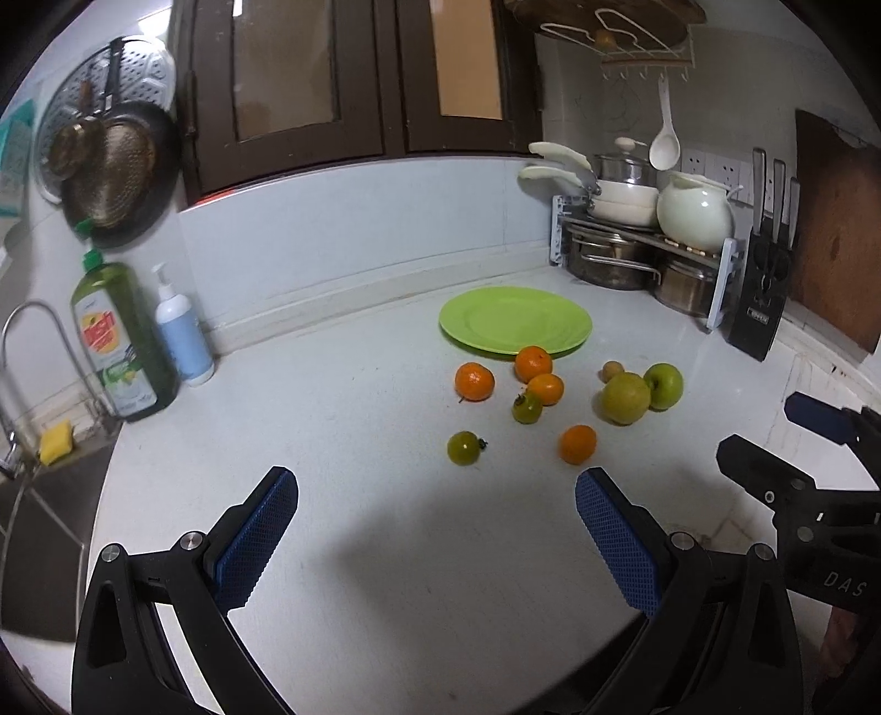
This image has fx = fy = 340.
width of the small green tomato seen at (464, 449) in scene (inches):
1.1
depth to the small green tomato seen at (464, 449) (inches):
10.6
